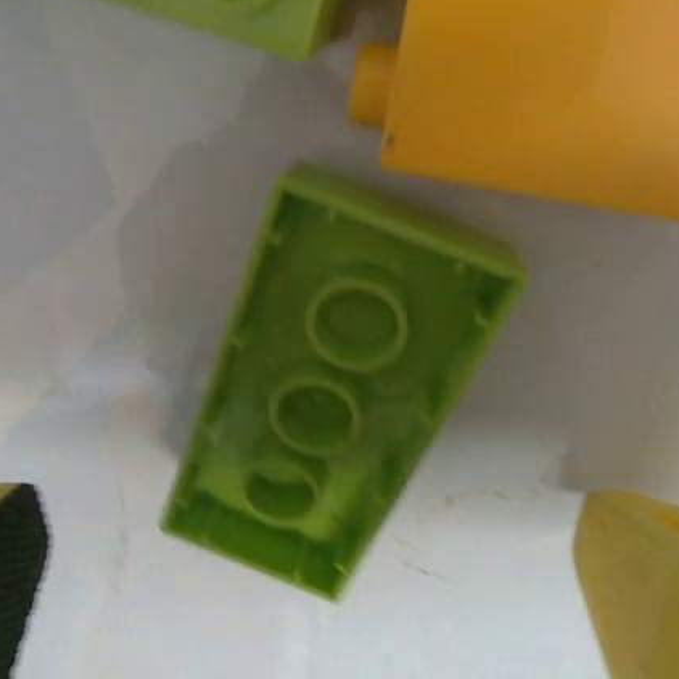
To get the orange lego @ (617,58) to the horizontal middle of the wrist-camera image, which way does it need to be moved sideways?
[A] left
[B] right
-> A
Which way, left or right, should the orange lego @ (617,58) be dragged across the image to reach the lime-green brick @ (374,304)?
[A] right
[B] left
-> B
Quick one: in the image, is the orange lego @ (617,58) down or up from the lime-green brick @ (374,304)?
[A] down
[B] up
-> B
